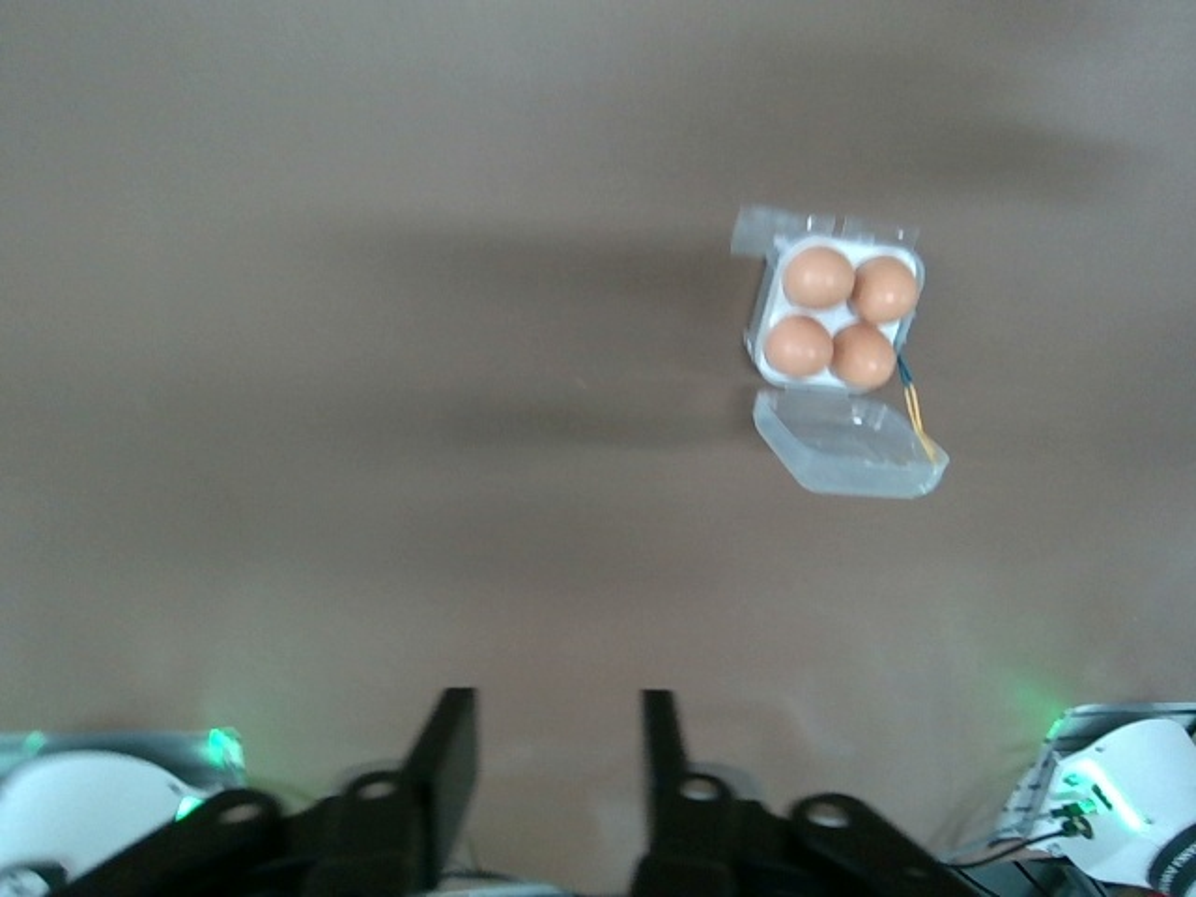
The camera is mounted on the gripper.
For a person standing where the camera is and facing the same way, which hand, left or right, is farther from the lid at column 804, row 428?
left

Would the lid appear on the left or right if this photo were shown unmirrored?
right

